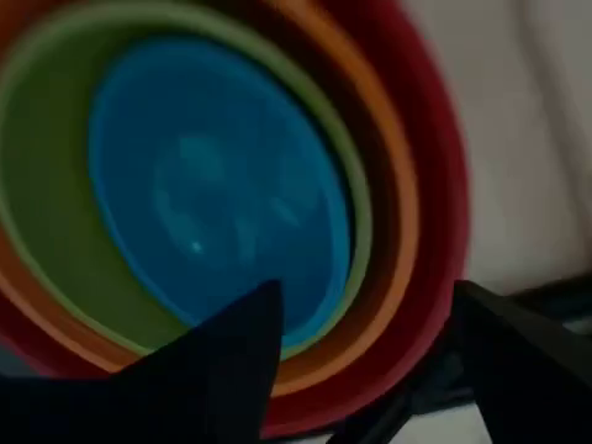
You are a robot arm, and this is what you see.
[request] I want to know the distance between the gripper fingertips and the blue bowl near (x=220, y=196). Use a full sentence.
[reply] The blue bowl is located 5.4 inches from the end effector's fingertips.
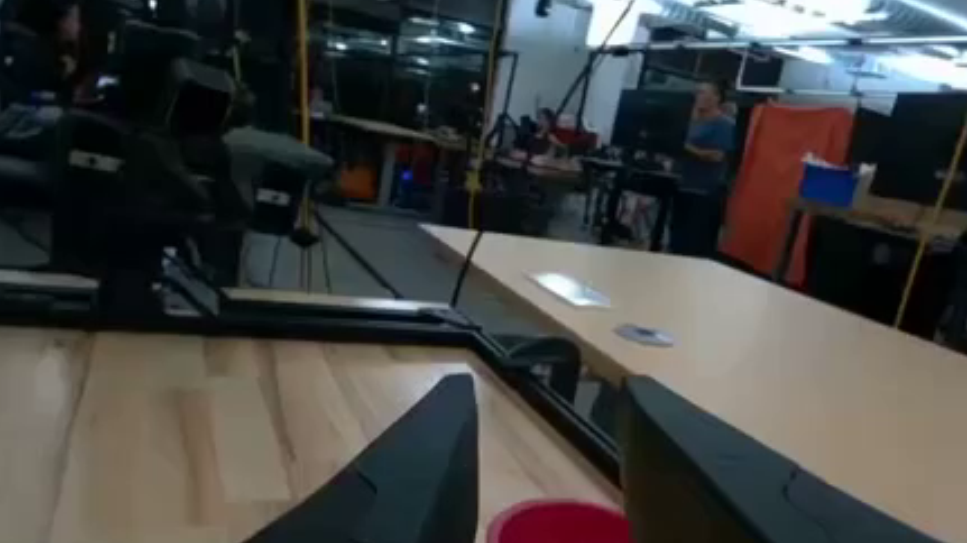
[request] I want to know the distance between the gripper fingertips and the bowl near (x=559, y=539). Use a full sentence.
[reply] The bowl near (x=559, y=539) is located 13.9 inches from the end effector's fingertips.
